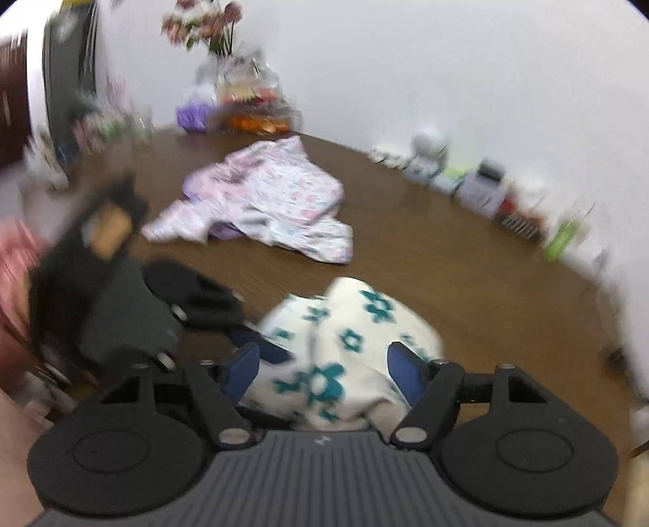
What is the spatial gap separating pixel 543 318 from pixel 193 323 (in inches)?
17.46

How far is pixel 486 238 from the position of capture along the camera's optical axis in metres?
0.50

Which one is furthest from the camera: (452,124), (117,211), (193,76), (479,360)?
(193,76)

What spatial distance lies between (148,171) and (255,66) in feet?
1.72

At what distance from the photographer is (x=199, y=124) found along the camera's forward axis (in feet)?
2.59

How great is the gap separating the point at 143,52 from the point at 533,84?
1.91 metres

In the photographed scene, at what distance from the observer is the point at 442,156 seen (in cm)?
63.4

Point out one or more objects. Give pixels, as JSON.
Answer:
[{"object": "pink sleeve", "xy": [16, 259]}, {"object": "garment", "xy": [352, 325]}]

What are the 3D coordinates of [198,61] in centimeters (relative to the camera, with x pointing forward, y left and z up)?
(98.1, 53.5, 90.2)

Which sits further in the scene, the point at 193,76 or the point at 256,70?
the point at 193,76

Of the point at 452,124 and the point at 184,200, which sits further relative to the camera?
the point at 452,124

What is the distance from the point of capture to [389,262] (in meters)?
0.41

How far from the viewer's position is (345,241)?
0.41m

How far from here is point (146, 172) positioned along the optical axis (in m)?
0.56

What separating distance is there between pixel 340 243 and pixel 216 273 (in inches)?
6.24

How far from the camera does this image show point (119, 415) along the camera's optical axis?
53mm

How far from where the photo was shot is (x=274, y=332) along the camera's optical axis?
0.27 m

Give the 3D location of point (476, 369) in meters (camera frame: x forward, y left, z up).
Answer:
(0.284, -0.163, -0.104)
